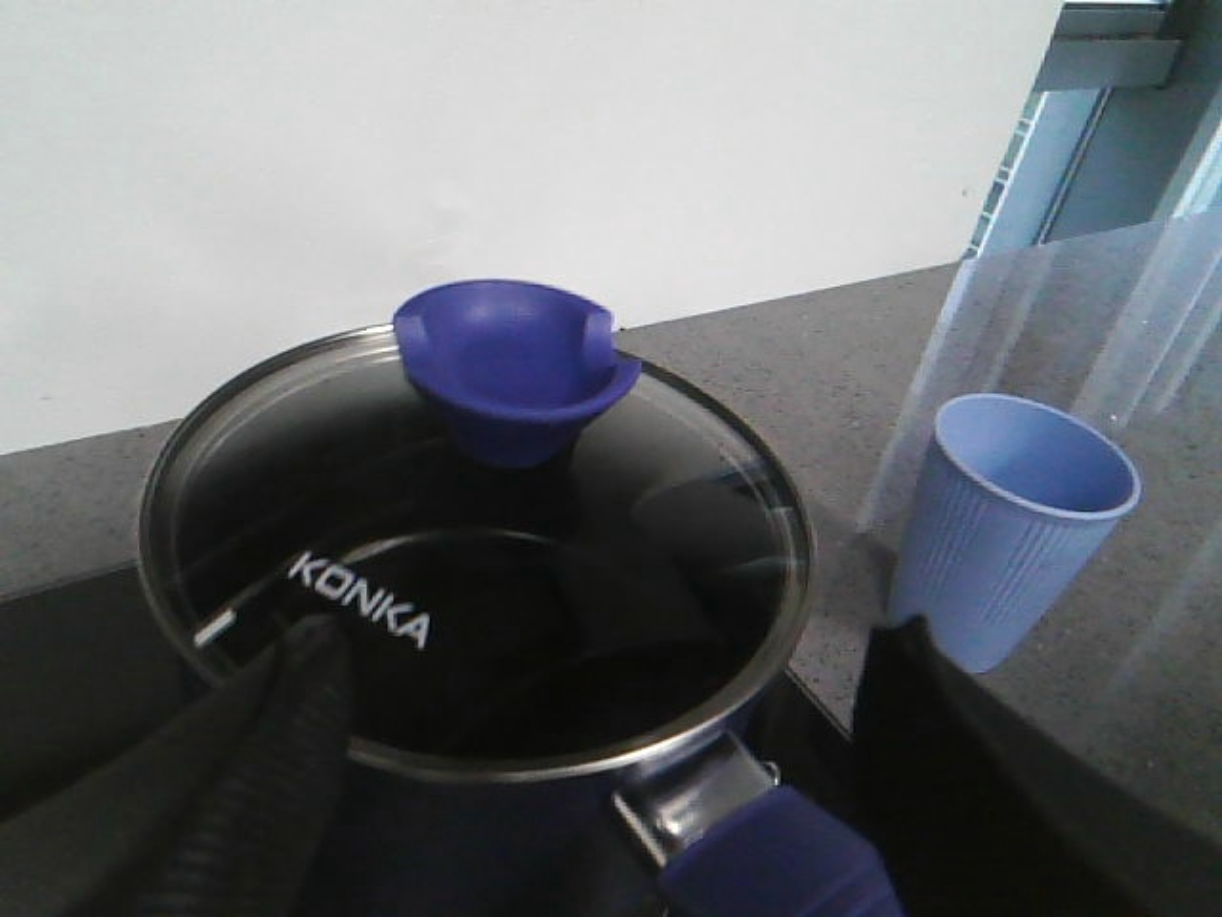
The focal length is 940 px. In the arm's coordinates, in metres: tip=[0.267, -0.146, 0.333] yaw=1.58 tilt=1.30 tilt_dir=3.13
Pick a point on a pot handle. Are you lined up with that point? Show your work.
Pot handle: at (764, 872)
Spot straight below the gripper: below the image
Error right in the image: about 0.039 m
Error up in the image: about 0.021 m
Image right, in the arm's axes = (cos(yaw), sin(yaw)) = (cos(1.58), sin(1.58)) = (-0.009, 1.000)
Image up, in the arm's axes = (-sin(yaw), cos(yaw)) = (-1.000, -0.009)
Move = error right * image right + error up * image up = 0.039 * (-0.009, 1.000) + 0.021 * (-1.000, -0.009) = (-0.021, 0.039) m
Target = tip + move = (0.267, -0.146) + (-0.021, 0.039) = (0.246, -0.107) m
Distance to move = sqrt((-0.021)^2 + 0.039^2) = 0.044 m
Lined up (within 0.02 m)? 0.044 >= 0.02, so no
